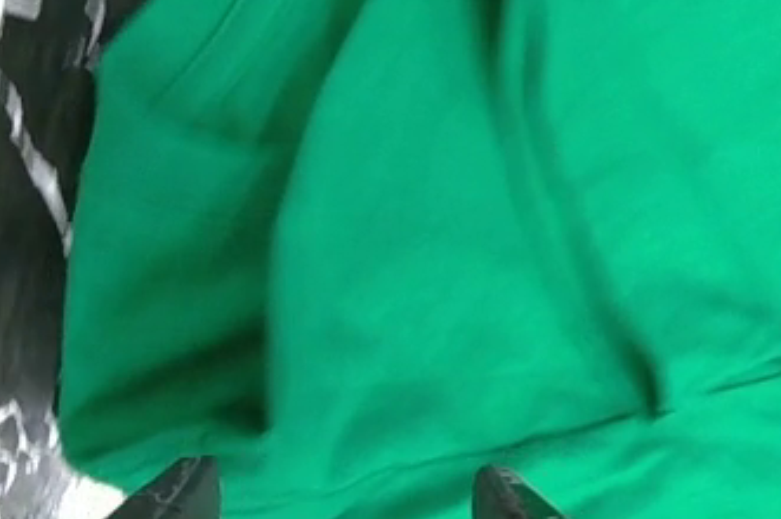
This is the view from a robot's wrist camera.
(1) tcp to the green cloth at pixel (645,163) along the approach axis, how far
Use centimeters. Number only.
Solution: 12.3
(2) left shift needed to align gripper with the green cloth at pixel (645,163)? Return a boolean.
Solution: False
